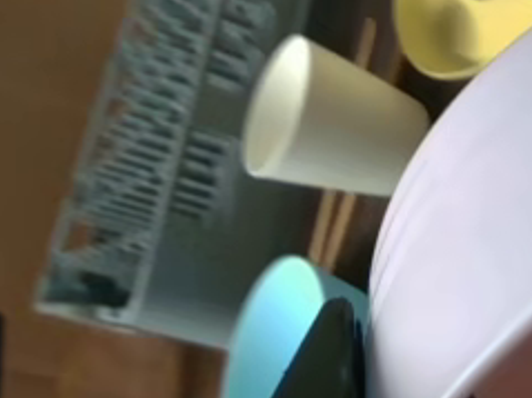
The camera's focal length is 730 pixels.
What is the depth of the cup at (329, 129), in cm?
38.5
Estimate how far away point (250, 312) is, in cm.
42.7
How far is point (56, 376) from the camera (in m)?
1.027
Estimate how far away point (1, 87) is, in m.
1.053
